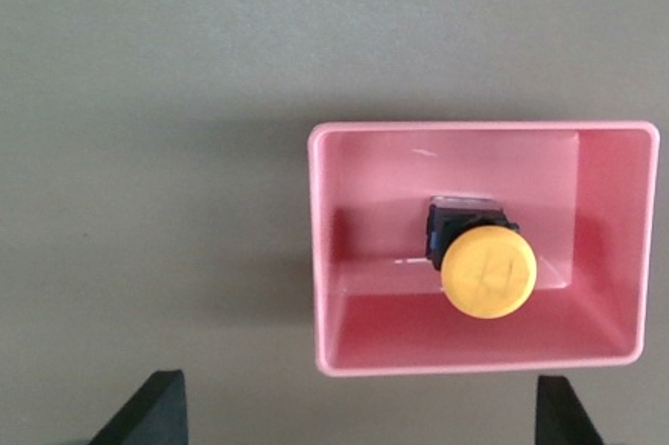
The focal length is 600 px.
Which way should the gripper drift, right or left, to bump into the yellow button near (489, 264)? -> Right.
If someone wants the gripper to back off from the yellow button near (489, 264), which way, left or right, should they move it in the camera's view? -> Left.
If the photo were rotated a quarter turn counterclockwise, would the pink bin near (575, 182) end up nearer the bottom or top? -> Top.
